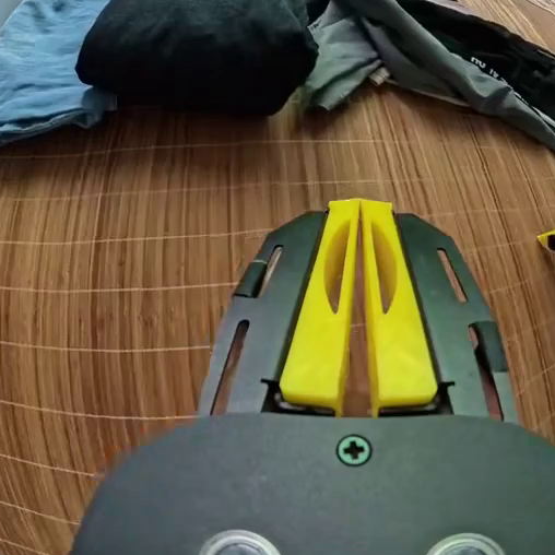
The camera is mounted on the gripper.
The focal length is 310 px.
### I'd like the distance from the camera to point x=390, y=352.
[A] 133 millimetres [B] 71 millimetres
B

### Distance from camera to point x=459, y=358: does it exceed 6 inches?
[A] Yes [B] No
B

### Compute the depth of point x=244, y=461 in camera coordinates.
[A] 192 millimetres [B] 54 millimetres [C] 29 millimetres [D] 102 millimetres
B

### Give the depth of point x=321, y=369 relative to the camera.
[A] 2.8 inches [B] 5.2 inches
A

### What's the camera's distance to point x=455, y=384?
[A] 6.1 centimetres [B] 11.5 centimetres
A

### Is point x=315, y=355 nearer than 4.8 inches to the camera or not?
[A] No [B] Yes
B

